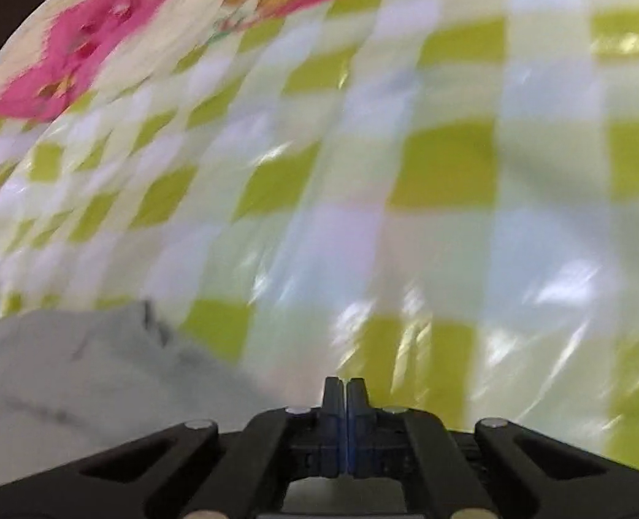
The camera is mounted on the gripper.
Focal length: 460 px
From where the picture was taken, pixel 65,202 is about 0.48m away.
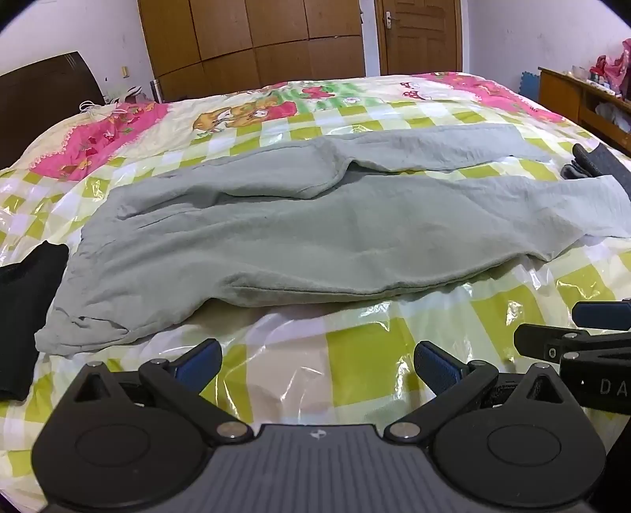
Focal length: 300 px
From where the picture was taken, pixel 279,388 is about 0.17m away.
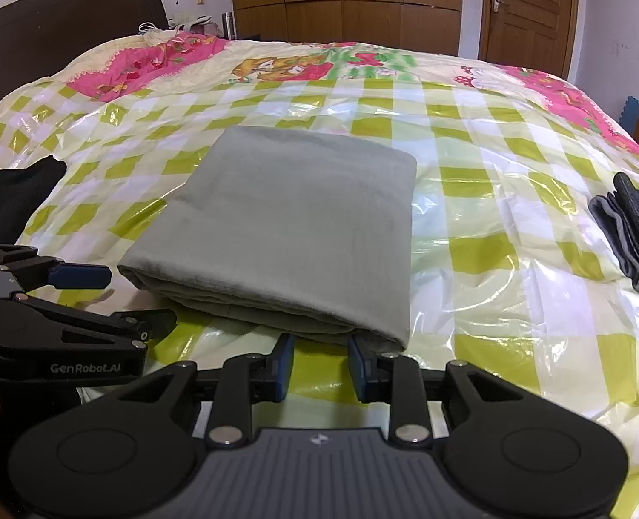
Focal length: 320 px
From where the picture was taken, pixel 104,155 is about 0.42m away.
